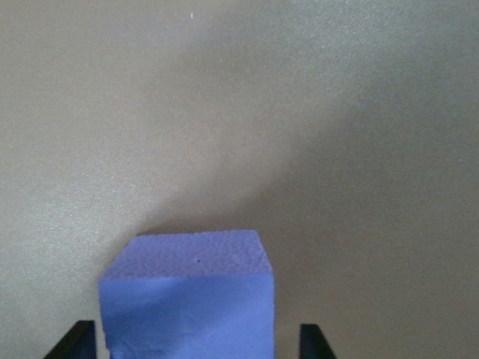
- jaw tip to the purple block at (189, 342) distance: 4.2 cm.
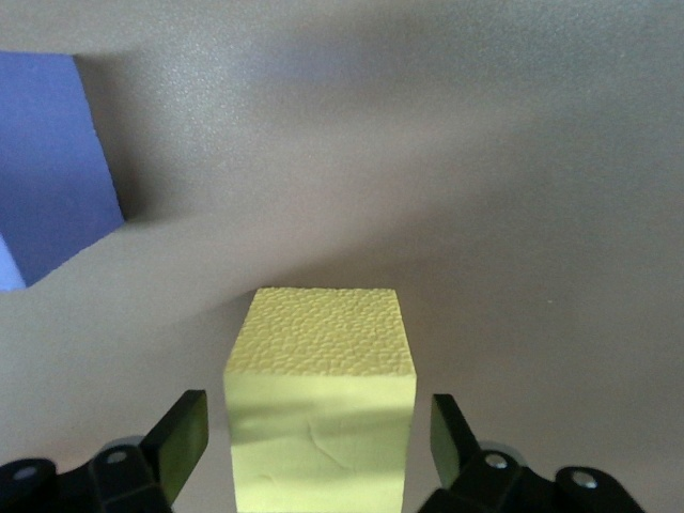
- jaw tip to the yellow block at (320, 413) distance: 3.6 cm.
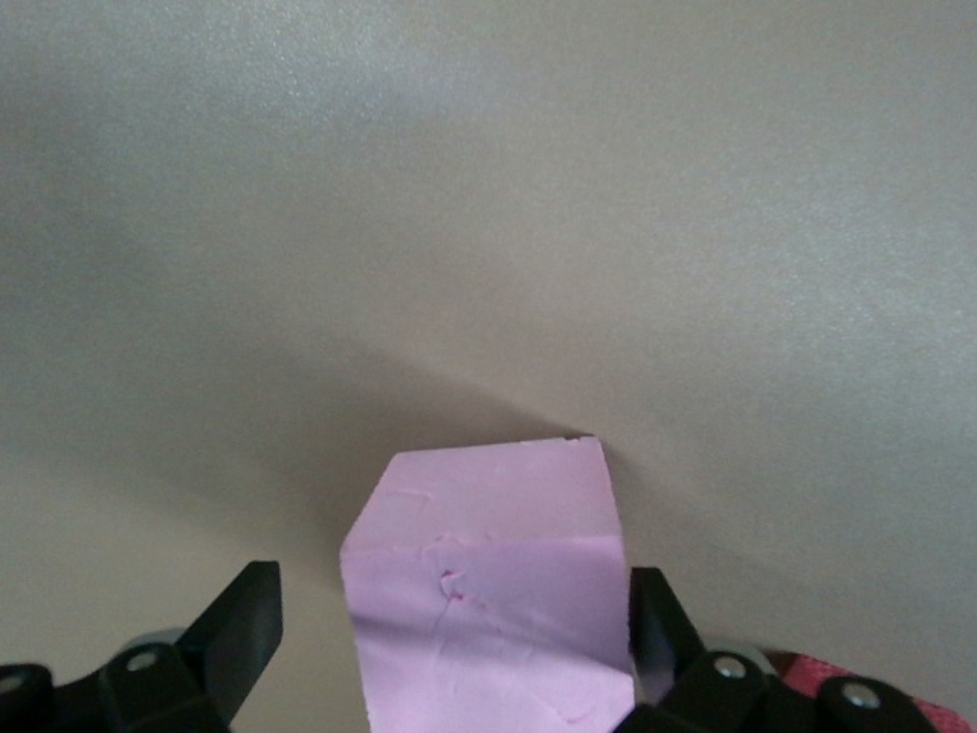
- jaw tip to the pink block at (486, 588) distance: 4.1 cm.
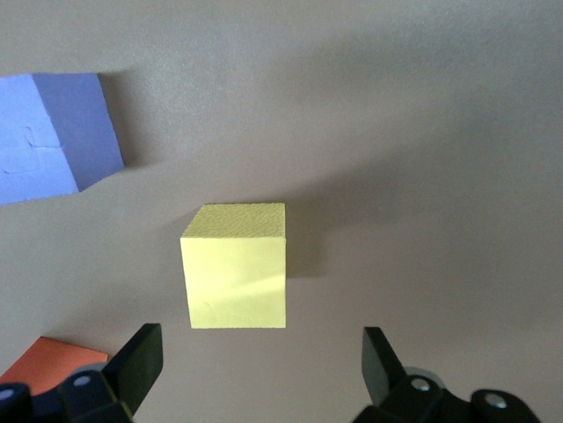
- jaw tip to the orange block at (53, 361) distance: 21.8 cm.
